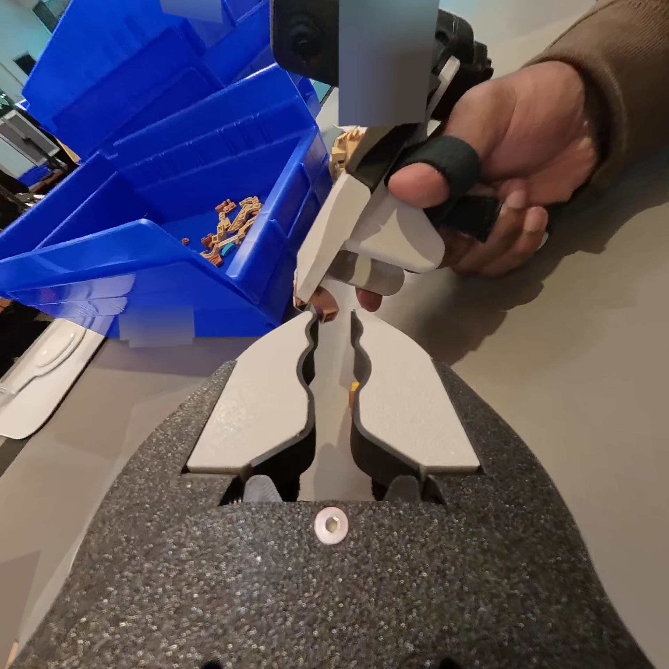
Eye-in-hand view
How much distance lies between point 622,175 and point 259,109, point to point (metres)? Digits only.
0.307
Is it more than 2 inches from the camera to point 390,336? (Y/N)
Y.
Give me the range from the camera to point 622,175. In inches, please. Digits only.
8.1
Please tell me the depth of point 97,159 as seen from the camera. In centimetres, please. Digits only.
34.9
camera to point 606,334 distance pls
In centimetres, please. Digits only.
15.4
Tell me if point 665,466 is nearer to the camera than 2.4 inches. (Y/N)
N.
